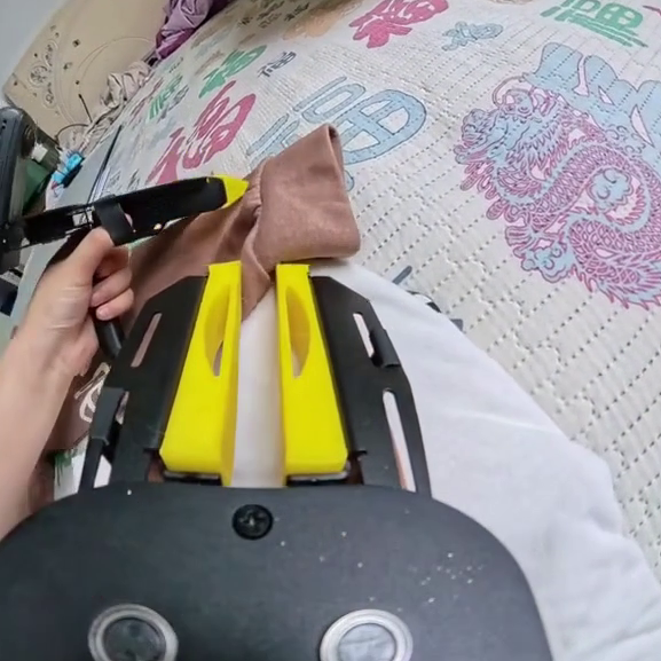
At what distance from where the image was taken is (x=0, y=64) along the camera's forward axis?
933mm

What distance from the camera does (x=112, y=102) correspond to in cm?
127.1

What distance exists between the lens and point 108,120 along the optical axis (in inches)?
51.22

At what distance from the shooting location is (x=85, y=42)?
3.849ft

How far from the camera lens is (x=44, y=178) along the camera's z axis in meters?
1.52
